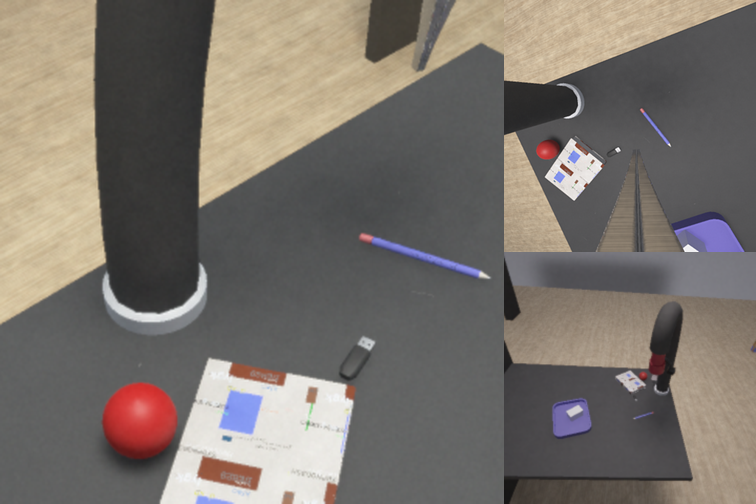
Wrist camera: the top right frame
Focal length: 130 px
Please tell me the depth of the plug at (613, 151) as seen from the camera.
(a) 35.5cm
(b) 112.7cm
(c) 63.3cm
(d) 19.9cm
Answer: (a)
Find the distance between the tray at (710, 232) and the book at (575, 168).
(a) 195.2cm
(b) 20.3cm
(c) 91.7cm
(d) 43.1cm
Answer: (d)
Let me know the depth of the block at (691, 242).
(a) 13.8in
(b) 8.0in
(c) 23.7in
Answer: (a)
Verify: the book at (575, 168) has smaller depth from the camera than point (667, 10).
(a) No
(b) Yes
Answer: (b)
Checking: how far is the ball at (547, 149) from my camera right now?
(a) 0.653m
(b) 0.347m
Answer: (b)
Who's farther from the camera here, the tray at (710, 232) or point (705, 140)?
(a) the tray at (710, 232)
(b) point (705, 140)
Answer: (a)
